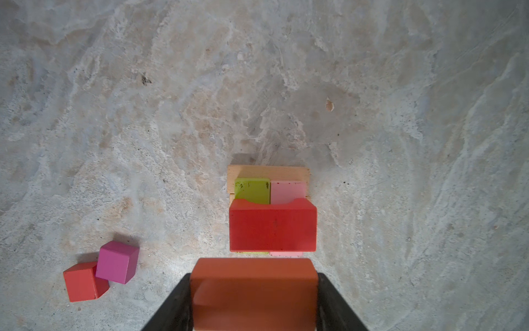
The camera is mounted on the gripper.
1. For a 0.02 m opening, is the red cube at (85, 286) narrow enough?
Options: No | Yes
No
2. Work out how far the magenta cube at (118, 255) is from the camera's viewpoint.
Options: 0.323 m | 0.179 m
0.179 m
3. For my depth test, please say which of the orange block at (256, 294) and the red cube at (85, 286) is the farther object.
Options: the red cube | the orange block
the red cube
